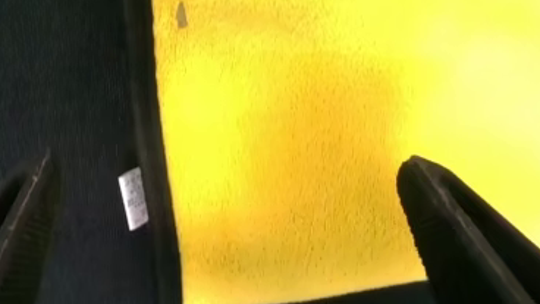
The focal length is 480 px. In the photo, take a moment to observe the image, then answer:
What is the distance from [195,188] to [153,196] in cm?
1.7

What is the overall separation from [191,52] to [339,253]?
95 mm

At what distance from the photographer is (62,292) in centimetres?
19.1

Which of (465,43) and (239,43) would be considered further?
(465,43)

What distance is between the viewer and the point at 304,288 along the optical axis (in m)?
0.189

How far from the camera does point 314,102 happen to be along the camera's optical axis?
187 mm

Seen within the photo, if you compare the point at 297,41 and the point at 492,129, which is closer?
the point at 297,41

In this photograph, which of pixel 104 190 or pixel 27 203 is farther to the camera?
pixel 104 190

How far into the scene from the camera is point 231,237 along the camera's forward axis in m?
0.183

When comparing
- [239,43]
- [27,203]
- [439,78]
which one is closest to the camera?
[27,203]

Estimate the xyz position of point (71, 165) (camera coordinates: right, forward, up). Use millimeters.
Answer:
(-82, 185, -5)

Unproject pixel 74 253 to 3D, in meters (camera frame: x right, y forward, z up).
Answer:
(-0.084, 0.190, -0.043)

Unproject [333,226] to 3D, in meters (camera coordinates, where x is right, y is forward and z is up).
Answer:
(0.024, 0.189, -0.029)

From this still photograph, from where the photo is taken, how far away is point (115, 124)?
0.617ft

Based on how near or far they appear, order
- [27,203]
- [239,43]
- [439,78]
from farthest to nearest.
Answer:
[439,78]
[239,43]
[27,203]

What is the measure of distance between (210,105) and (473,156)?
0.348 feet

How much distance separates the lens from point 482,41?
0.662 feet

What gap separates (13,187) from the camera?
97 millimetres

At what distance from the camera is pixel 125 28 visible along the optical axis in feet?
0.599

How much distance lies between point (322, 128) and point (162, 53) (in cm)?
6.7

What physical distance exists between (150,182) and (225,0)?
2.88 inches

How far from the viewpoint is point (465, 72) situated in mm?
202

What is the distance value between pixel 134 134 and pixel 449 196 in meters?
0.123
